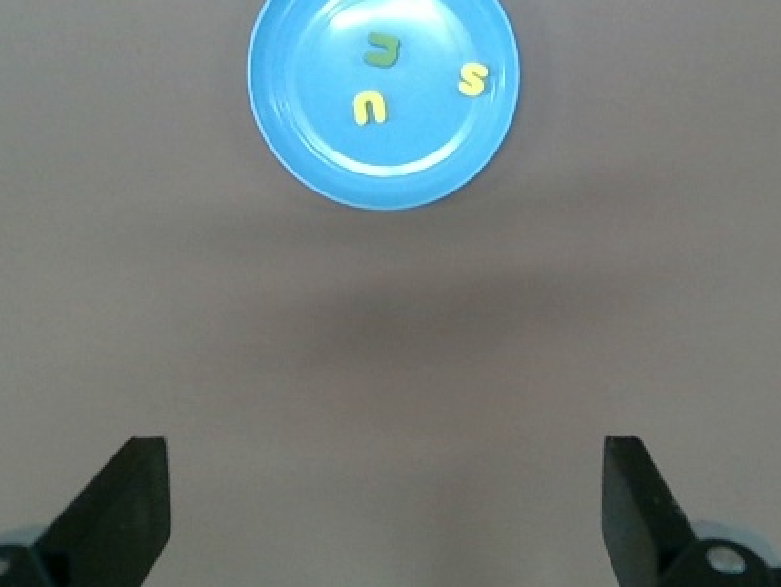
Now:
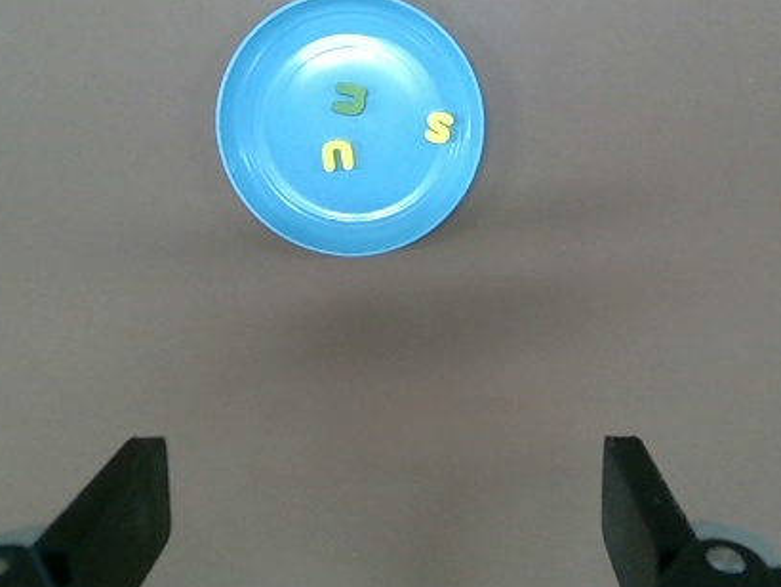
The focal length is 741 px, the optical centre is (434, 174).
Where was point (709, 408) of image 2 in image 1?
[746, 370]
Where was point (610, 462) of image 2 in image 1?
on the gripper
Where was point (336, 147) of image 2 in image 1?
[368, 99]
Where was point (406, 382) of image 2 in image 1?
[437, 339]
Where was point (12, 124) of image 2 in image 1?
[43, 75]
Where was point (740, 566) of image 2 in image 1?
on the gripper
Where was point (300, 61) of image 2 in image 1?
[332, 11]
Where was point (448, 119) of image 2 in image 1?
[482, 70]
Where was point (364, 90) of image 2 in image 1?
[397, 41]
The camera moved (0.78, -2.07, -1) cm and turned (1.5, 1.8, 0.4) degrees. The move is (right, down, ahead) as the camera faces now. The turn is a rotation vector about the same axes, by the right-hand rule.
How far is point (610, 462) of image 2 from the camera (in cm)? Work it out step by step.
Match in image 1: it moves with the camera, so can't triangulate
Depth by eye: about 14.7 cm
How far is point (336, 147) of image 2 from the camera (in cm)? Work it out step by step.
Match in image 1: (368, 99)
Lens distortion: small
Without the rotation = (368, 99) rotated by (-1.5, -1.8, -0.4) degrees = (344, 119)
Parallax in y = 119 - 147 = -28 px
Pixels from centre = 119 - 174 = -55 px
Depth = (focal length * move down - pixels from centre * move ahead) / parallax = (741 * (-2.07) - (-55) * (-1)) / (-28) = (-1533.87 - 55) / (-28) = -1588.87 / (-28) = 56.7 cm
